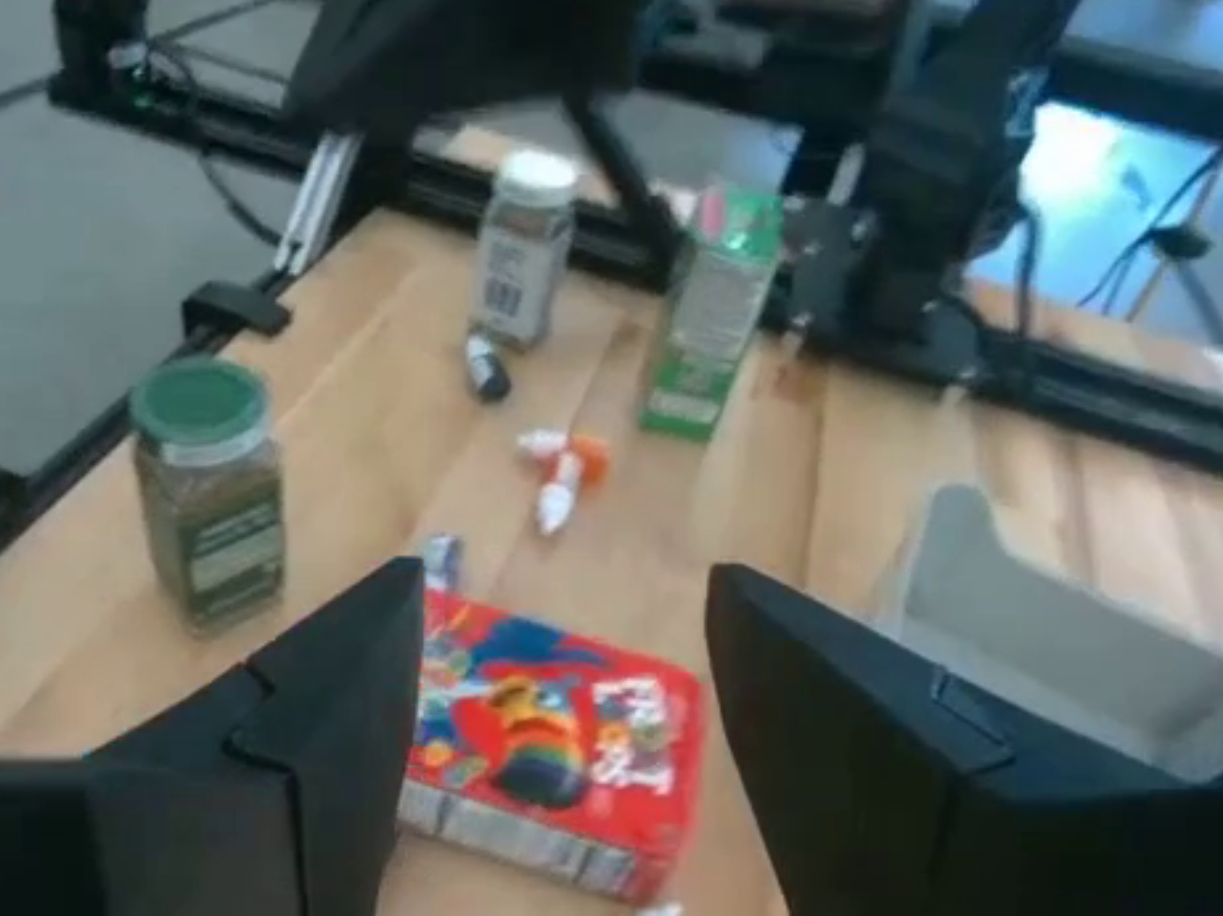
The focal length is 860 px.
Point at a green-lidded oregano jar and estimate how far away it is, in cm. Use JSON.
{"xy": [213, 480], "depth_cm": 29.3}
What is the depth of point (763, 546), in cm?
43.3
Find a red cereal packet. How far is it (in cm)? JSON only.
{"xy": [549, 732], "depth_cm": 29.4}
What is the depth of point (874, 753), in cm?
6.7
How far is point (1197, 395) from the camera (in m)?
0.569
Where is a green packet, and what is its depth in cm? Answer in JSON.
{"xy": [724, 266], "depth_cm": 41.1}
